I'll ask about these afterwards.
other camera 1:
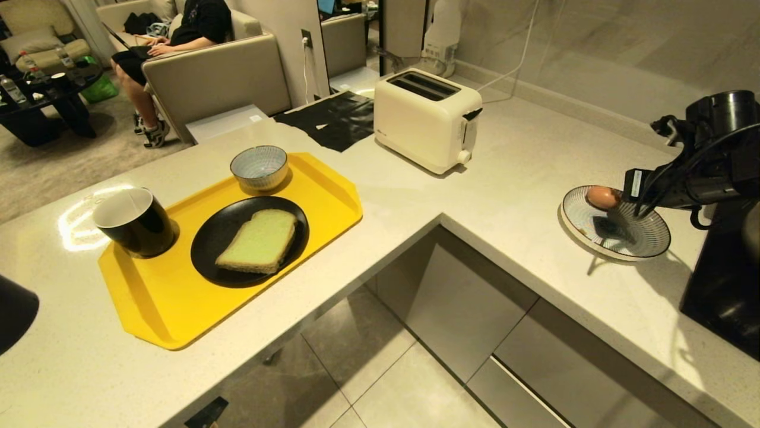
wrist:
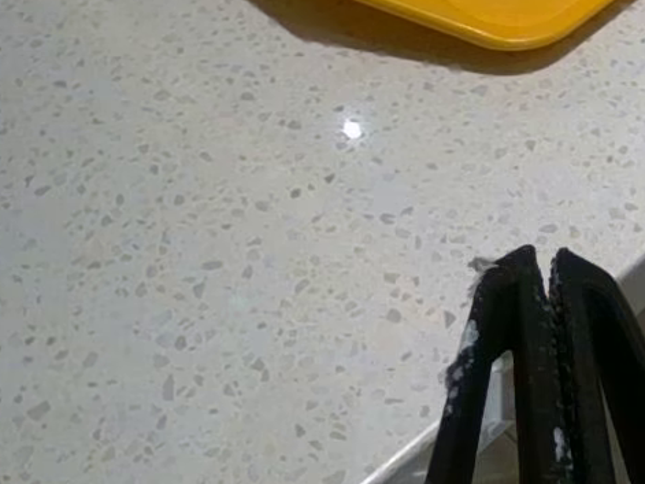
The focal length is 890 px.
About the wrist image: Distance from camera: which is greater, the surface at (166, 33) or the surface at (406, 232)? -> That's the surface at (166, 33).
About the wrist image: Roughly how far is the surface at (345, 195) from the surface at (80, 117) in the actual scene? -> The distance is about 93 mm.
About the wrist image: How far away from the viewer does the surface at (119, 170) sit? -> It's roughly 285 mm from the lens.
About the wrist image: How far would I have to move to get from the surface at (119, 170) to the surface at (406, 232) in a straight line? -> ~91 mm
